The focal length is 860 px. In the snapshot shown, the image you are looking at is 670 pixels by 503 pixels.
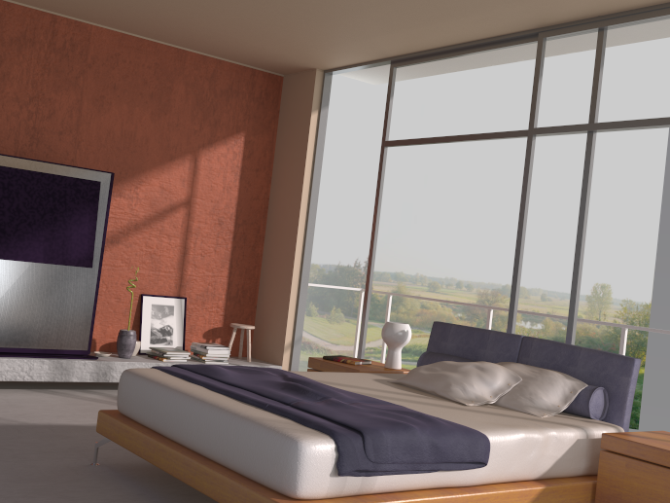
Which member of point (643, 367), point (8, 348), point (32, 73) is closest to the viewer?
point (8, 348)

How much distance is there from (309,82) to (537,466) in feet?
16.7

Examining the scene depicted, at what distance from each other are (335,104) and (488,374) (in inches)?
823

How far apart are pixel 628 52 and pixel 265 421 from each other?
23959 mm

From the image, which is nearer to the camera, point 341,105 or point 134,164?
point 134,164

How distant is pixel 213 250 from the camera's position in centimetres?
842

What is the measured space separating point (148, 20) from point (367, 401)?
4325 millimetres

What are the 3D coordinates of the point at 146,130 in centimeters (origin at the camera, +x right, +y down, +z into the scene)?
(-173, -111, 794)

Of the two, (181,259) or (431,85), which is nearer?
(181,259)

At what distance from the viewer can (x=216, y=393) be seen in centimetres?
430

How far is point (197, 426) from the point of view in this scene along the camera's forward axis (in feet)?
13.3

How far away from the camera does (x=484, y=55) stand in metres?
7.18

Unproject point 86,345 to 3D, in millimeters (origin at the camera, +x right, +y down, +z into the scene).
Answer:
(-2068, 784, 7203)

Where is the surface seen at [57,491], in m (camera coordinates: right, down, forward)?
(-1.37, 1.19, 4.29)

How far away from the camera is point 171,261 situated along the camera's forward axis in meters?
8.16

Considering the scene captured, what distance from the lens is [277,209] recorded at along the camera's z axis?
863 cm

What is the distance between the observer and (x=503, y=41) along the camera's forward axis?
21.6 feet

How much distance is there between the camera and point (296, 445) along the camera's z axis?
3.47 m

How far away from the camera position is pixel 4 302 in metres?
6.81

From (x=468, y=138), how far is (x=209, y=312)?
3178 millimetres

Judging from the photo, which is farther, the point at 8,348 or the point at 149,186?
the point at 149,186

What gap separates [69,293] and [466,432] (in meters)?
4.24

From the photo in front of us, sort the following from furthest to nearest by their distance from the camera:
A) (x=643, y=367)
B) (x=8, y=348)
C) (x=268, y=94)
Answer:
(x=643, y=367) → (x=268, y=94) → (x=8, y=348)
